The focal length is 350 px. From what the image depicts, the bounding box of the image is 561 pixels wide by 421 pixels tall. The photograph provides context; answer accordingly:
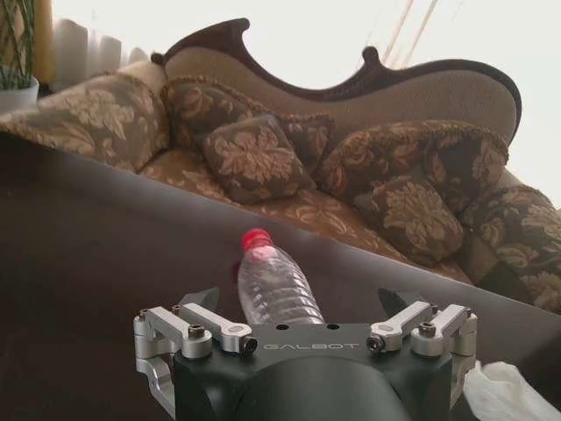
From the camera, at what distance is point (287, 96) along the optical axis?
1519 mm

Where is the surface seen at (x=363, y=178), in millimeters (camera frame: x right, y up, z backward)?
(333, 147, -1408)

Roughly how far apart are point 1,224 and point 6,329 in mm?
122

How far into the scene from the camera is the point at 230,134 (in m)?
1.31

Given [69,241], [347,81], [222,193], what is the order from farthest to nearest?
[347,81] > [222,193] > [69,241]

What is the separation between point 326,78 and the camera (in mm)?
2081

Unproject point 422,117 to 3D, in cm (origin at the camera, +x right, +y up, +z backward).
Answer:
(62.1, 42.8, -150.8)

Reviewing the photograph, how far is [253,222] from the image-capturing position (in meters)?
0.46

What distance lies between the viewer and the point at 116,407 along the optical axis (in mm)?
235

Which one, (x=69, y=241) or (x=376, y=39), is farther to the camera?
(x=376, y=39)

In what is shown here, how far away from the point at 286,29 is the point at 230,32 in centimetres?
61.9

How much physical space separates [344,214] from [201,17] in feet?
4.71

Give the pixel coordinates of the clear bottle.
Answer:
(276, 284)

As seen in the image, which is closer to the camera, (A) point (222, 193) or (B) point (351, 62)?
(A) point (222, 193)

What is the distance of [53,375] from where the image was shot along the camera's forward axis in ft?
0.78

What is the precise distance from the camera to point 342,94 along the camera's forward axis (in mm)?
1569

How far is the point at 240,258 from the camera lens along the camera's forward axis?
395mm

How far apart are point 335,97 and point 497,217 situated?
844mm
